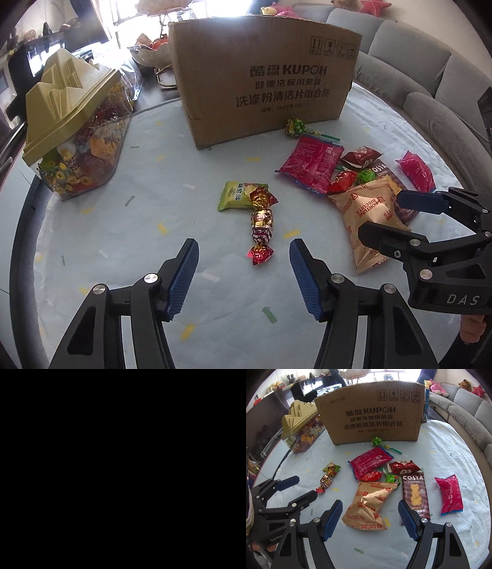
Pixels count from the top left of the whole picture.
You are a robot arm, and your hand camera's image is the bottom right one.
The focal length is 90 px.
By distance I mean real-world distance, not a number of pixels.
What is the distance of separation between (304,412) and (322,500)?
1.028 feet

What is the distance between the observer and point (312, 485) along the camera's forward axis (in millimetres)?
186

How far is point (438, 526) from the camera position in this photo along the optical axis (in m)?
0.06

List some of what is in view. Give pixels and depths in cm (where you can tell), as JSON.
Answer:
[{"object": "Costa Coffee biscuit pack", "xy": [414, 492], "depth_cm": 13.9}, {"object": "pink packet", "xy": [449, 495], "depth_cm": 10.5}, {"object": "grey sofa", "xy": [469, 409]}, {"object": "red packet", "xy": [370, 462], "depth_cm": 17.2}, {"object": "green lollipop", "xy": [378, 442], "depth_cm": 20.7}]

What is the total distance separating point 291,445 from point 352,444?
0.25 metres

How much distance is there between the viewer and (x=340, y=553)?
0.10 meters

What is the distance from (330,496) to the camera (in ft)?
0.54

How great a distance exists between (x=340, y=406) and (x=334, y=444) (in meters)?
0.12

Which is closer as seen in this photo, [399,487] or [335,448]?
[399,487]

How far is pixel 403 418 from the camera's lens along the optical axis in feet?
0.54

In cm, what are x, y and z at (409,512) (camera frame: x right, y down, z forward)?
(3.9, 3.8, 8.5)

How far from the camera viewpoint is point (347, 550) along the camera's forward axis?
0.353ft

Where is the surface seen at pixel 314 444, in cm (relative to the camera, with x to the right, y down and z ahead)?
(-20.5, -11.2, 28.8)

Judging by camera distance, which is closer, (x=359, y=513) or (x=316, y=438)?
(x=359, y=513)

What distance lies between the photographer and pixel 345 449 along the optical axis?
0.765ft

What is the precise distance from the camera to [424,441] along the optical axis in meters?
0.21

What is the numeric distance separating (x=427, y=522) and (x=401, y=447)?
17.8 centimetres
